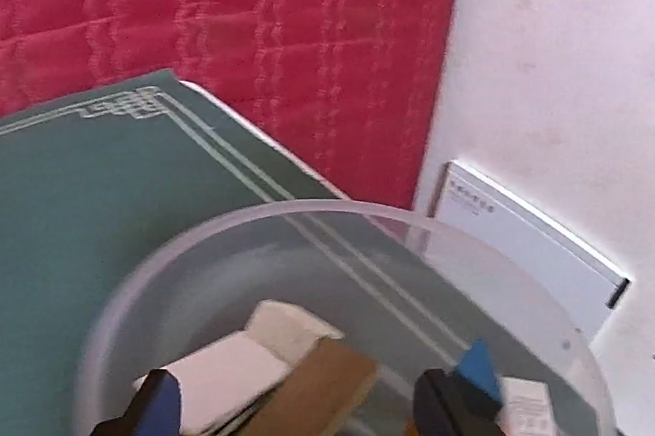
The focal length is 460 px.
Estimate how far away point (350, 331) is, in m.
0.229
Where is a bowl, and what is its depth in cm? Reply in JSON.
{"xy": [119, 322], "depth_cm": 17.5}
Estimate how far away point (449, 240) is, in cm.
24.7
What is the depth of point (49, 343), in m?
0.202
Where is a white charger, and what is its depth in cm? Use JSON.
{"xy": [529, 408], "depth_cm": 17.8}
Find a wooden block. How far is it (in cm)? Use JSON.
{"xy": [309, 415], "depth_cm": 16.8}
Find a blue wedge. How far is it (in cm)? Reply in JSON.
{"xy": [481, 370], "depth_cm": 18.3}
